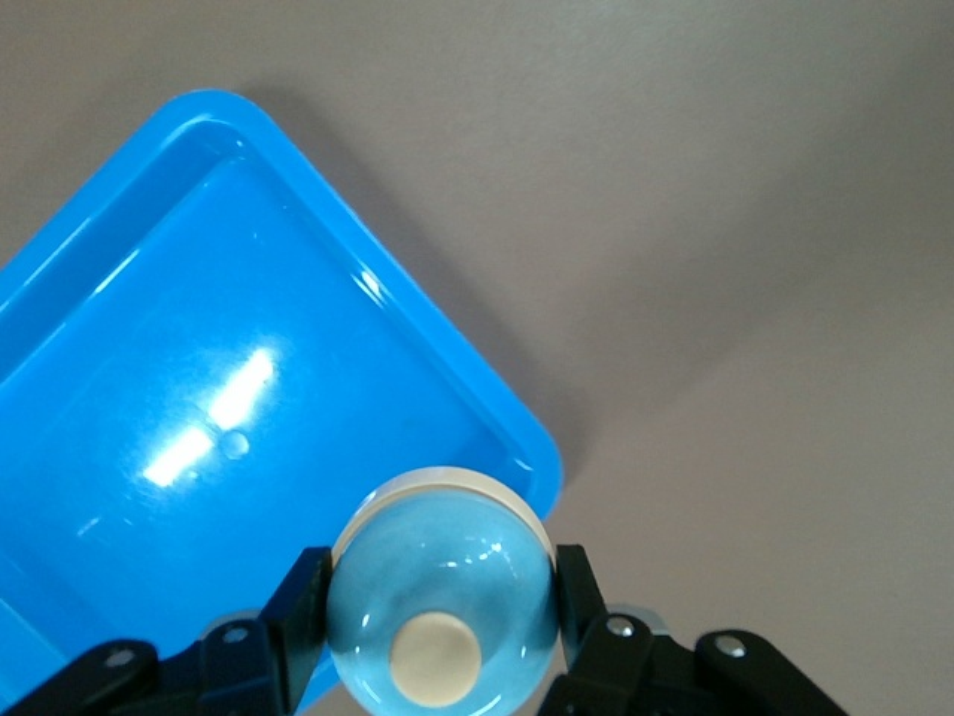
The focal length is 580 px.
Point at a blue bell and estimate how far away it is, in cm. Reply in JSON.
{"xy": [440, 585], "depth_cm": 13.1}
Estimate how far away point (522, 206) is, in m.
0.294
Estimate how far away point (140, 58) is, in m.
0.283
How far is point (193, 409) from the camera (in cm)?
30.7
